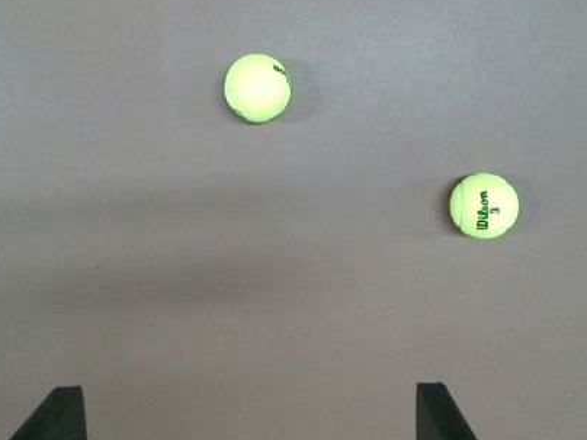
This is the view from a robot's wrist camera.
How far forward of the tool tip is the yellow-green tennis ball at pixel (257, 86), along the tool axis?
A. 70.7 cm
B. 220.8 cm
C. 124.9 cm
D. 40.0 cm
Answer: D. 40.0 cm
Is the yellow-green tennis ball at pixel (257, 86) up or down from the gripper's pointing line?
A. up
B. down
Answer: A. up
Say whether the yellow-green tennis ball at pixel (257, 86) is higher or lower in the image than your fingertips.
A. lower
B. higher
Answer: B. higher
